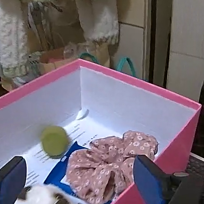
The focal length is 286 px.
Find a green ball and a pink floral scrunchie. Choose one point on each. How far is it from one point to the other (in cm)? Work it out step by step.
Green ball: pixel (54, 139), depth: about 39.9 cm
Pink floral scrunchie: pixel (110, 158), depth: about 33.9 cm
Gap across the image: about 7.4 cm
Depth gap = 39.9 - 33.9 = 6.0 cm
Total distance = sqrt(gap across the image^2 + depth gap^2) = sqrt(7.4^2 + 6.0^2) = 9.5 cm
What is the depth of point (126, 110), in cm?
40.4
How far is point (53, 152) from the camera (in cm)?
39.7
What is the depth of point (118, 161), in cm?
32.9
